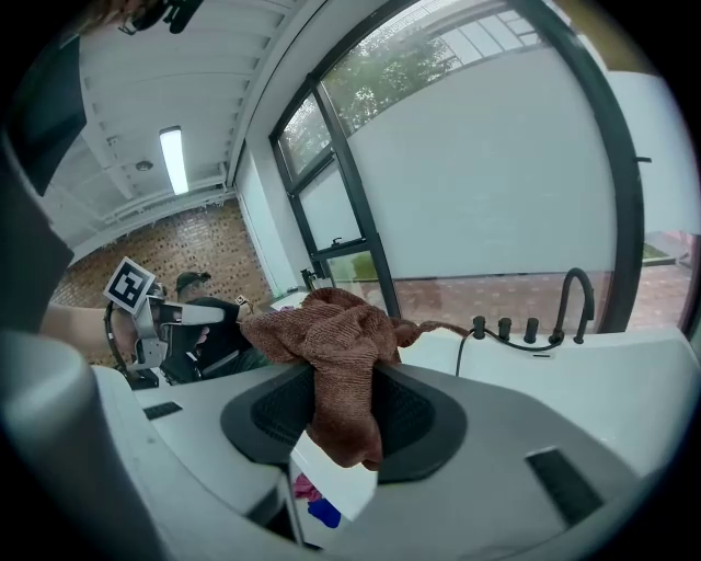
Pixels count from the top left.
Q: Using depth, how far is the spot at (404, 289) from the spot at (286, 236)? Round it.
A: From the spot at (404, 289) to the spot at (286, 236) it is 1.4 m.
Q: Quick one: depth of the spot at (448, 336)? Round it.
A: The picture puts the spot at (448, 336) at a depth of 0.6 m.
Q: hey which is further back, the spot at (344, 220) or the spot at (436, 279)
A: Measured from the camera, the farther of the spot at (344, 220) and the spot at (436, 279) is the spot at (344, 220).
Q: Estimate the distance that separates the spot at (397, 250) and the spot at (436, 279). Round it.
A: The spot at (436, 279) lies at a distance from the spot at (397, 250) of about 0.4 m.
Q: Is it the case that the spot at (397, 250) is closer to the camera than the spot at (286, 236)? Yes or no?
A: yes
Q: Could you tell me how far apart the spot at (344, 220) and the spot at (289, 207) really are? Round it.
A: Taking depth into account, the spot at (344, 220) and the spot at (289, 207) are 0.8 m apart.
